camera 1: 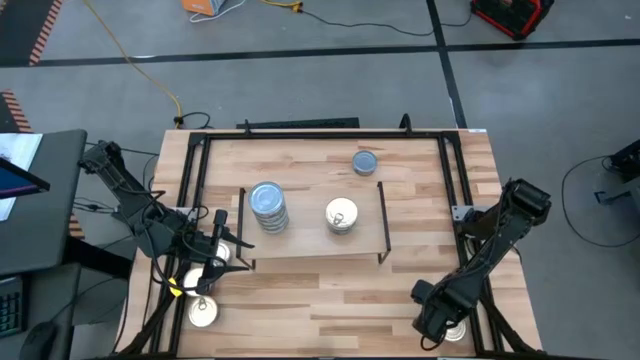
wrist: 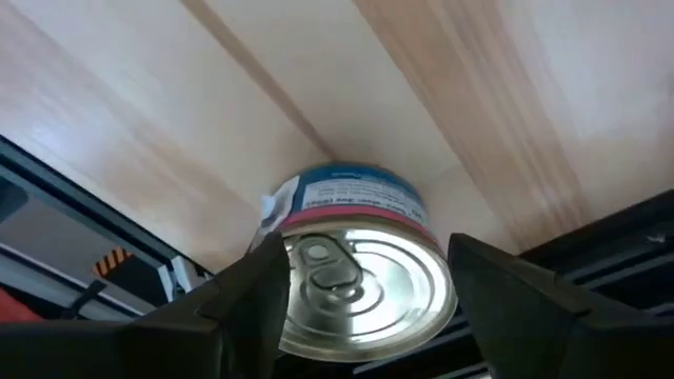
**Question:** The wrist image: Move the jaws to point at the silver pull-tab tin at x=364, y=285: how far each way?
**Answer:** Left by 0.3cm and down by 1.8cm.

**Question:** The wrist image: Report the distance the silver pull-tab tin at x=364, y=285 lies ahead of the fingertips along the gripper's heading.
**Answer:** Approx. 0.6cm.

